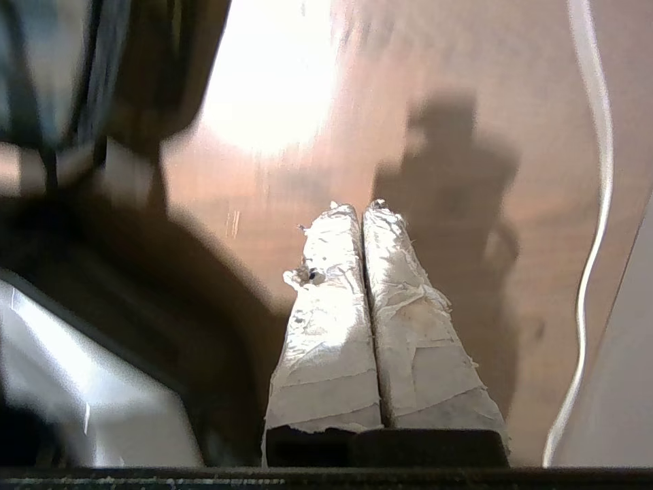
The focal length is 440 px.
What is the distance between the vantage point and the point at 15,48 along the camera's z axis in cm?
31.3

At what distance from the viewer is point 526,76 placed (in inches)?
18.23

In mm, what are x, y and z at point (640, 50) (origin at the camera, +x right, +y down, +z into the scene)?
(323, -200, 452)

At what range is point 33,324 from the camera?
0.969 ft

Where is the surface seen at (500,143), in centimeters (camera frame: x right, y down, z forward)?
(19.2, -11.2, 48.7)

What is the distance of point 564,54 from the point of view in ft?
1.49

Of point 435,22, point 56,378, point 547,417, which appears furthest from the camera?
point 547,417

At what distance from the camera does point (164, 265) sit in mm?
553

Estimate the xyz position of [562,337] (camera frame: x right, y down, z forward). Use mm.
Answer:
(308, 120, 572)

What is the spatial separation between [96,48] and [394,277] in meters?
0.32

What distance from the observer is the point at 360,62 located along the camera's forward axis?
1.523 ft

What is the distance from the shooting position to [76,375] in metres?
0.31

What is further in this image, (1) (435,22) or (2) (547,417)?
(2) (547,417)

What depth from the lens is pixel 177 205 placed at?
52.6 centimetres

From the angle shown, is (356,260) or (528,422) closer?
(356,260)

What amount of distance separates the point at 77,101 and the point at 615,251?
58.2 cm

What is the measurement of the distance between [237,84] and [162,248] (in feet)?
0.72

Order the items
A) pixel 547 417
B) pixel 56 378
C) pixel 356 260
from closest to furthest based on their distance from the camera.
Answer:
pixel 356 260 < pixel 56 378 < pixel 547 417

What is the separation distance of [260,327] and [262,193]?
7.11 inches

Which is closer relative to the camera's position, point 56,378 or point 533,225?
point 56,378

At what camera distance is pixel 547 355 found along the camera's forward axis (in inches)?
22.91

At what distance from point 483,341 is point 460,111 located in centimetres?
29.5

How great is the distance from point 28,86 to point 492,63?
0.42m
